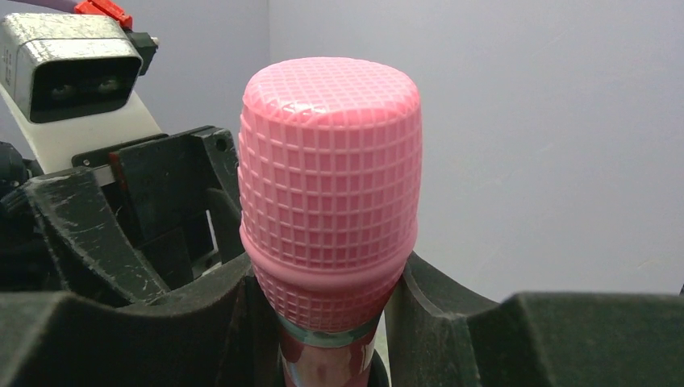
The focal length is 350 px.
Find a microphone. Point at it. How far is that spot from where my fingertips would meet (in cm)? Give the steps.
Where the fingertips would meet: at (334, 236), depth: about 14.9 cm
Microphone: at (331, 135), depth: about 6.0 cm
Ahead = object depth - fingertip depth = 6.0 - 14.9 = -8.9 cm
Right of the fingertips: about 0.3 cm
Down from the fingertips: about -2.8 cm
Straight-line distance = sqrt(ahead^2 + right^2 + down^2) = sqrt((-8.9)^2 + 0.3^2 + (-2.8)^2) = 9.3 cm
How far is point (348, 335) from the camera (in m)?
0.091
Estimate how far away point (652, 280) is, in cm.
27.2
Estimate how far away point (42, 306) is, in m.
0.033
